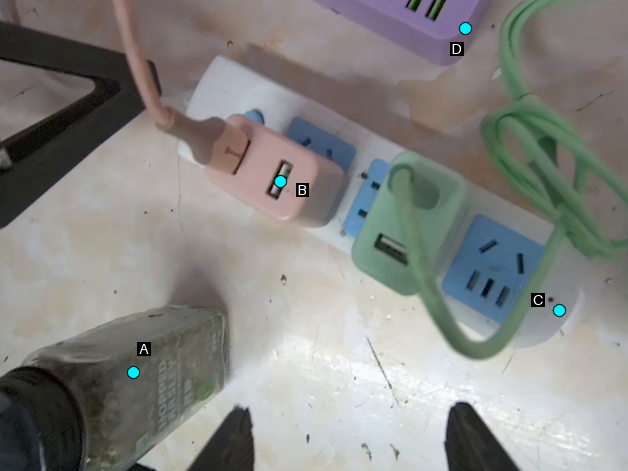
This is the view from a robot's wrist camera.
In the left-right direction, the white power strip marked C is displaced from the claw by 0.084 m to the right.
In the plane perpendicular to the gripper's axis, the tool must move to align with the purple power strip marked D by 0.051 m to the right and 0.068 m up.
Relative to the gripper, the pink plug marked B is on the left.
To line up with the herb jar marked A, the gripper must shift left.
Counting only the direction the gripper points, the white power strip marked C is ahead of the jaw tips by 0.062 m.
